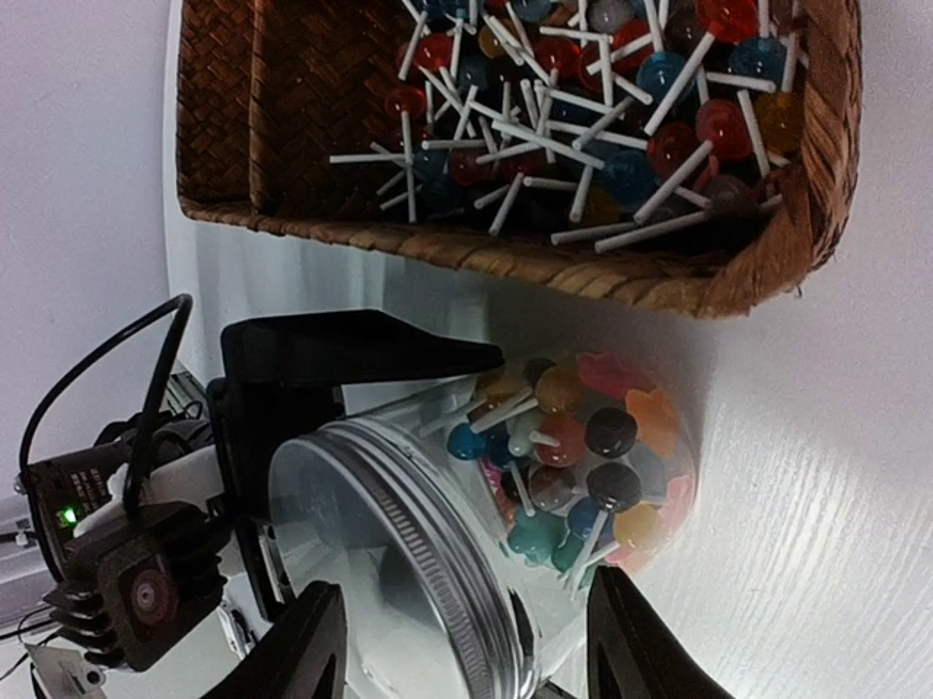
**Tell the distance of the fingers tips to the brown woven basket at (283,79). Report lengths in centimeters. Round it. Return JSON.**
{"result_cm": 16}

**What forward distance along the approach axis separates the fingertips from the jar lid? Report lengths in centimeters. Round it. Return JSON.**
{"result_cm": 2}

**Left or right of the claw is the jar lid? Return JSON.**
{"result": "left"}

